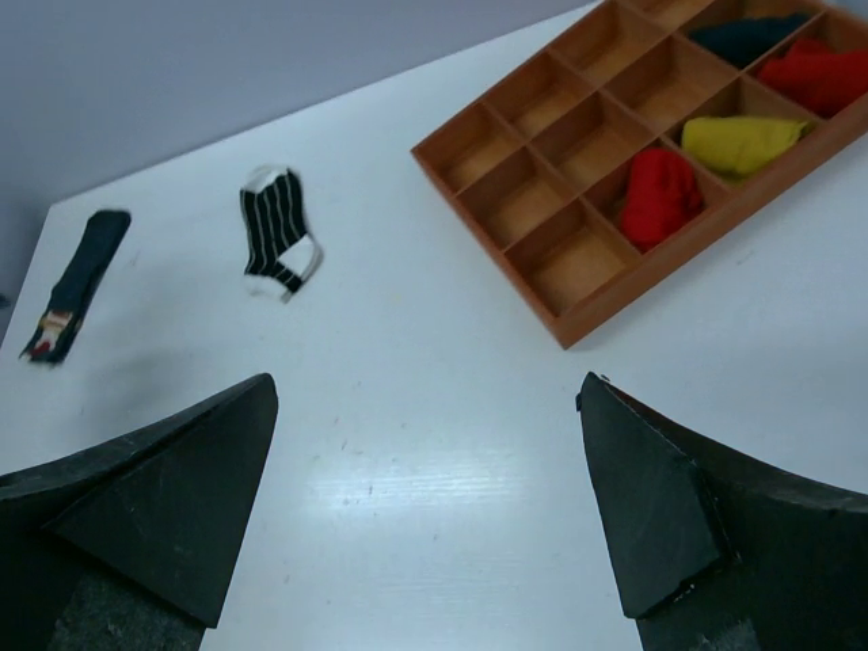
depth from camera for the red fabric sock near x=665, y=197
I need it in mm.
429
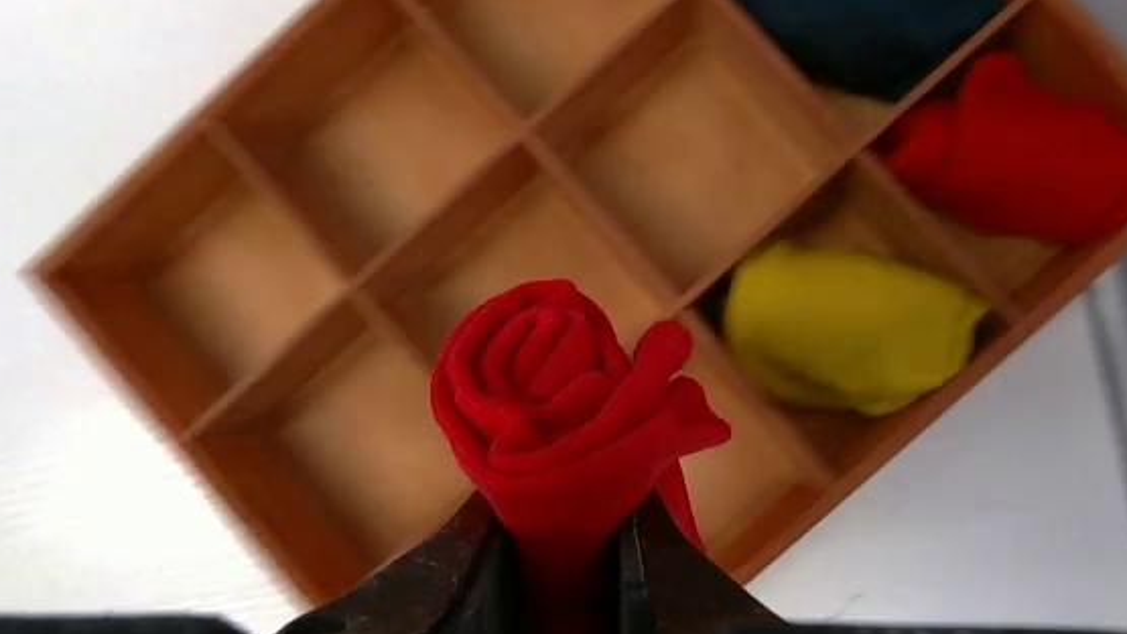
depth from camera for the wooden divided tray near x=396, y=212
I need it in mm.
325
